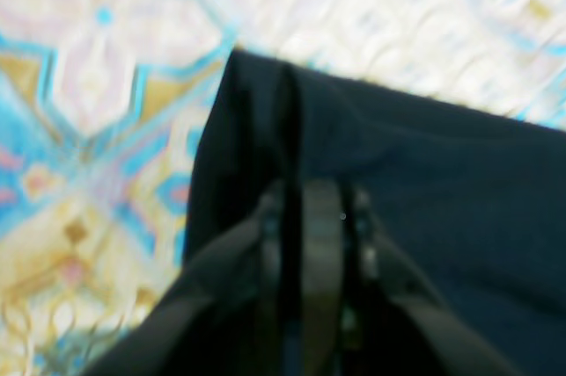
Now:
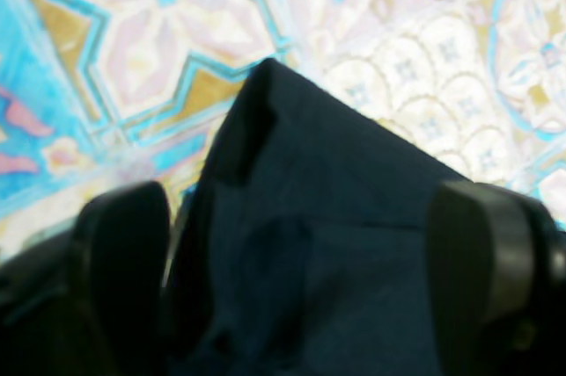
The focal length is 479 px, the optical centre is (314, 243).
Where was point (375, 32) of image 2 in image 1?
out of view
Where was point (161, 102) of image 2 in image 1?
[119, 113]
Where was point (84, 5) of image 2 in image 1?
[31, 48]
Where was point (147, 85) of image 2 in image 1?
[102, 102]
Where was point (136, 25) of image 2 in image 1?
[82, 52]
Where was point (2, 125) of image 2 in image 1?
out of view
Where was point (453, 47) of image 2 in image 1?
out of view
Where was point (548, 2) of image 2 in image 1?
out of view
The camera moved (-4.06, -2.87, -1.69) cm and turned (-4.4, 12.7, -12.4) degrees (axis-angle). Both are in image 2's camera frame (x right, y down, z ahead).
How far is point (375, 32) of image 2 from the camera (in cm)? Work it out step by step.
In image 1: out of view, so can't triangulate
Depth by eye ~ 20.4 cm
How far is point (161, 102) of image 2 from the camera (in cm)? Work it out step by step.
In image 1: (119, 113)
Lens distortion: small
Without the rotation = (119, 113) rotated by (4.4, -12.7, 12.4) degrees = (17, -4)
Disparity in x = 17 - 161 = -144 px
Pixels from centre = 17 - 314 = -297 px
Depth = (focal length * move right - pixels from centre * move ahead) / disparity = (479 * (-4.06) - (-297) * (-1.69)) / (-144) = (-1944.74 - 501.93) / (-144) = -2446.67 / (-144) = 17.0 cm
